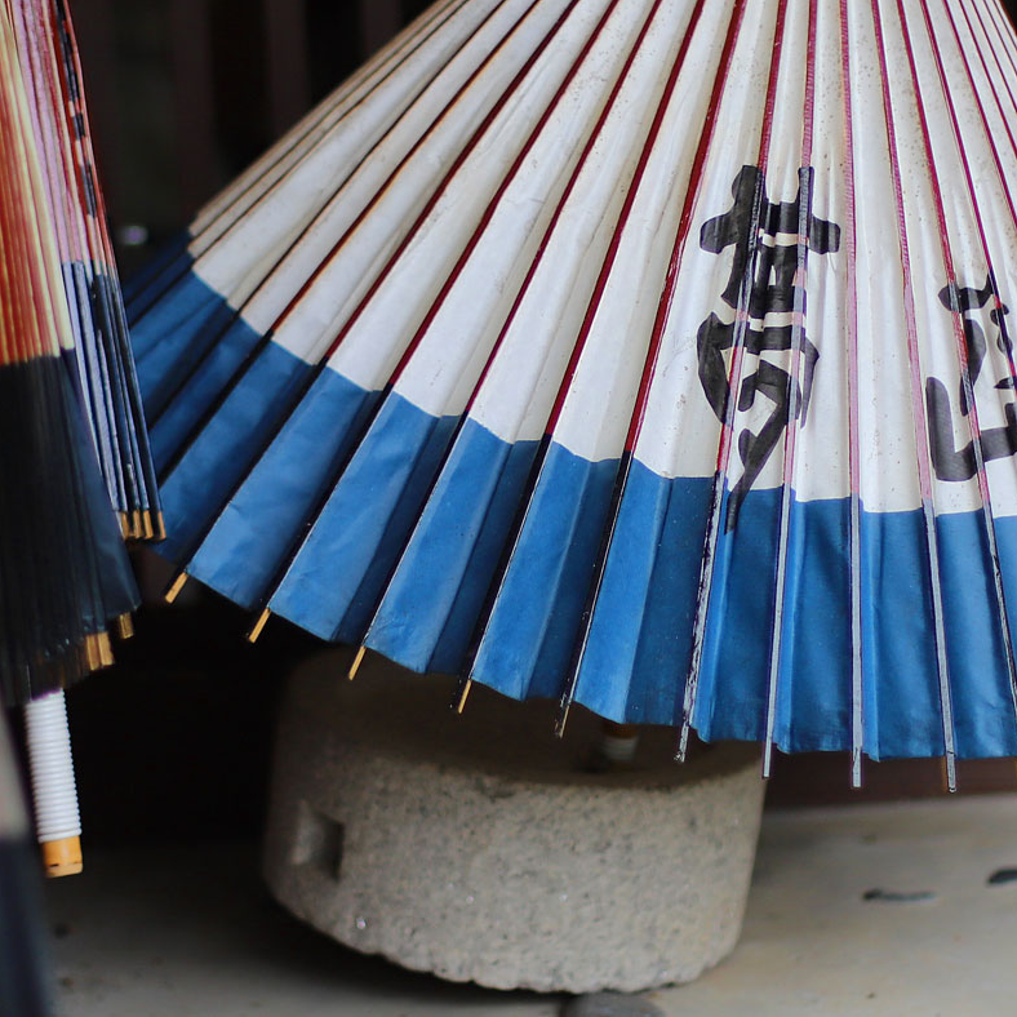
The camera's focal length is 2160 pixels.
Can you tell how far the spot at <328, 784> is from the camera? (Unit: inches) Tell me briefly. Around 52.6 inches.
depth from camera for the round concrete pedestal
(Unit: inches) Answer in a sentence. It's about 50.7 inches away.
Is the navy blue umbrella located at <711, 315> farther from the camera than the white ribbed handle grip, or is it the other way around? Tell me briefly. The navy blue umbrella.
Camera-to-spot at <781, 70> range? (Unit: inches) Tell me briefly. Approximately 44.9 inches.
